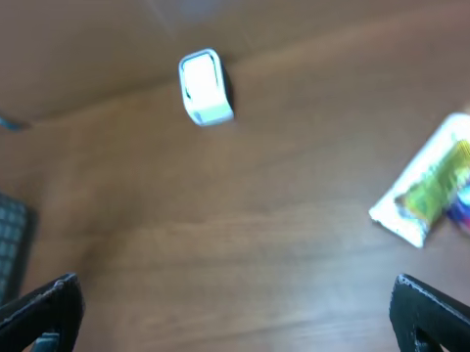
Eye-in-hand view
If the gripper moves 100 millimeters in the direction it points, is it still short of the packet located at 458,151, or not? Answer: Yes.
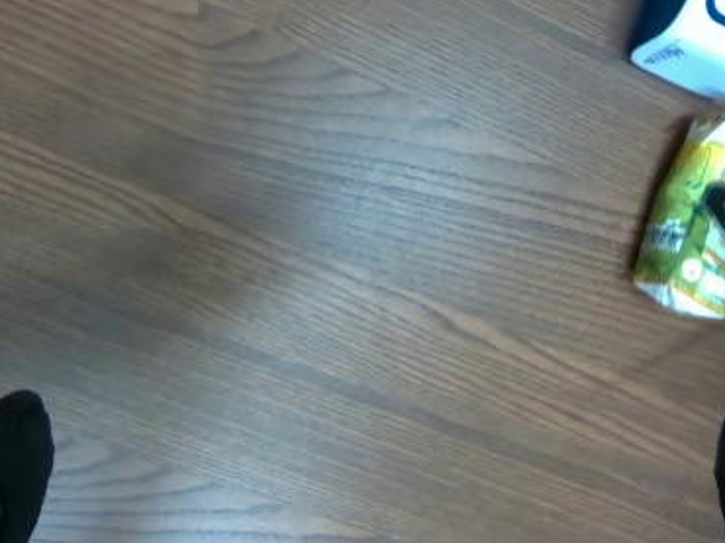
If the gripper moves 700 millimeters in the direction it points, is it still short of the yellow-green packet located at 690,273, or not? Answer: No.
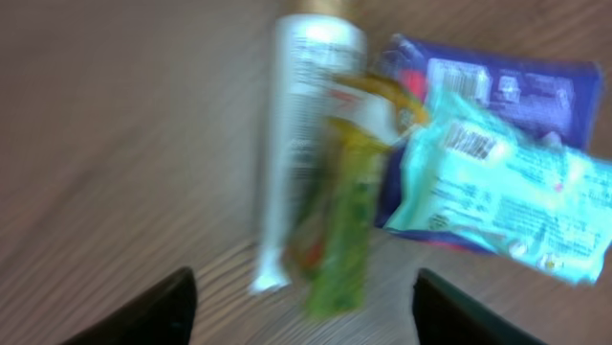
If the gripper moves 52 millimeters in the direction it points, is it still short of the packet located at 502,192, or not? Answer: Yes.
